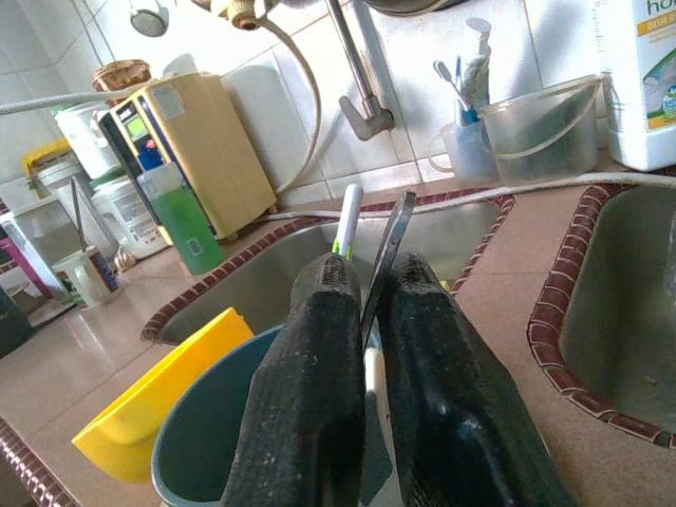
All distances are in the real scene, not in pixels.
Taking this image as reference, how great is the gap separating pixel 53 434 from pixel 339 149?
1.781ft

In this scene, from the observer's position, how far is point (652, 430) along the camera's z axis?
180mm

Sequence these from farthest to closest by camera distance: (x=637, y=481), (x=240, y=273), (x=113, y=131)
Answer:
(x=113, y=131)
(x=240, y=273)
(x=637, y=481)

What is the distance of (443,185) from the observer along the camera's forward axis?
60.9 cm

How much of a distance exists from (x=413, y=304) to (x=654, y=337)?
39.3cm

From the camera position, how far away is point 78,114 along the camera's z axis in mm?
843

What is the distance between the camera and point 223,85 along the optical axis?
801mm

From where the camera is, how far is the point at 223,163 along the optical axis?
2.447 feet

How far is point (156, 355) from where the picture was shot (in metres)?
0.452

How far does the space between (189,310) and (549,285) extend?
47.2 cm

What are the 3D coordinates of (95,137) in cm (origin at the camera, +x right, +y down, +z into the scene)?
(-49.7, -22.6, 86.3)

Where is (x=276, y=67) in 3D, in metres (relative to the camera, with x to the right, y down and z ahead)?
(-0.106, -0.305, 0.714)

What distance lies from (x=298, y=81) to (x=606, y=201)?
0.499 meters

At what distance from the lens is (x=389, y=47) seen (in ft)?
1.910

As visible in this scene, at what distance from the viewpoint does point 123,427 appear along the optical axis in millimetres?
190

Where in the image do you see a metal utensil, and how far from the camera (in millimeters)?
(392, 245), 87 millimeters

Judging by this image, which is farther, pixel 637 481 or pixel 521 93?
pixel 521 93
